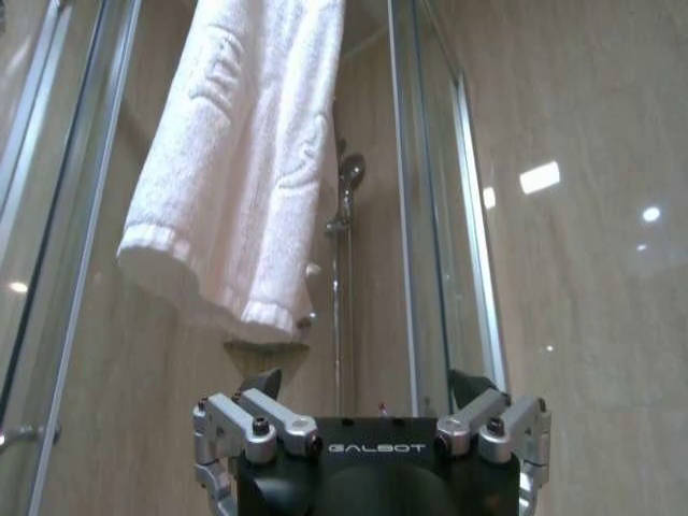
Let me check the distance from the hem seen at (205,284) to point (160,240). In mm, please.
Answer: 52 millimetres
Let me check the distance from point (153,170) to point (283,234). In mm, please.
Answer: 132 millimetres
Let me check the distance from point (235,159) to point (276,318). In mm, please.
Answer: 135 millimetres
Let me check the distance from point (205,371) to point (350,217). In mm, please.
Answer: 642 millimetres
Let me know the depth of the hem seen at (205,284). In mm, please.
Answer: 333 millimetres
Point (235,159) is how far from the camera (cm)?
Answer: 37.5 centimetres
